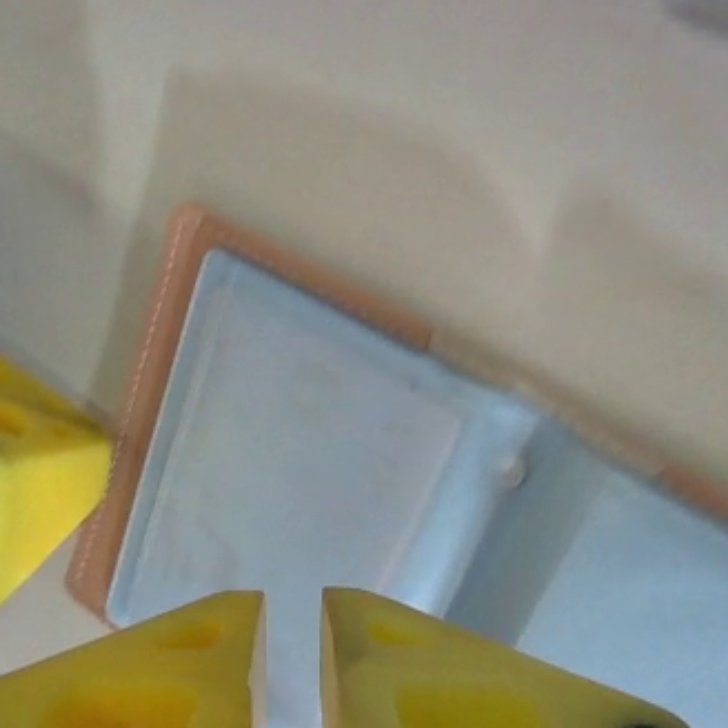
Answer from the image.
Operator: how much left or right till im lined up with the holder located at (309, 456)
Use cm. Positive means right.
Robot: 0.3
Operator: distance camera the holder located at (309, 456)
Use cm.
Robot: 16.0
